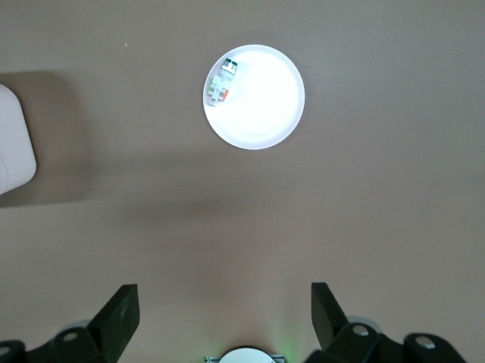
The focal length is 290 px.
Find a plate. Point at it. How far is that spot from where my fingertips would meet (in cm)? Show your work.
Where the fingertips would meet: pixel (224, 289), depth: about 16.4 cm
Plate: pixel (260, 113), depth: about 55.2 cm
Forward = object depth - fingertip depth = 55.2 - 16.4 = 38.8 cm
Right of the fingertips: about 4.1 cm
Down from the fingertips: about -19.1 cm
Total distance = sqrt(forward^2 + right^2 + down^2) = sqrt(38.8^2 + 4.1^2 + (-19.1)^2) = 43.4 cm
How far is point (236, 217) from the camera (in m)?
0.61
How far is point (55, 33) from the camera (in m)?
0.53
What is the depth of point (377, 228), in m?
0.61
